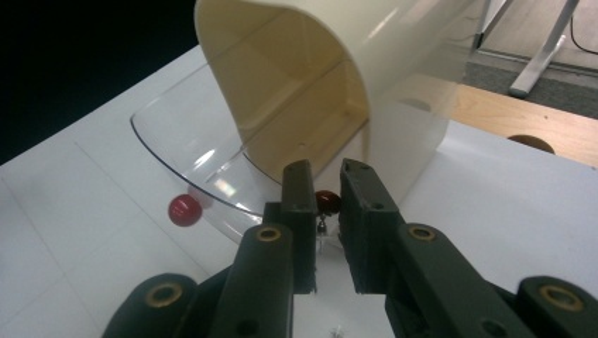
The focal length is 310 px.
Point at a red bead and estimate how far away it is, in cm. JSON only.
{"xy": [185, 210], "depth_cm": 15.6}
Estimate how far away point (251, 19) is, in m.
0.21
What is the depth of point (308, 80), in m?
0.29
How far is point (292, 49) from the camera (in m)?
0.26
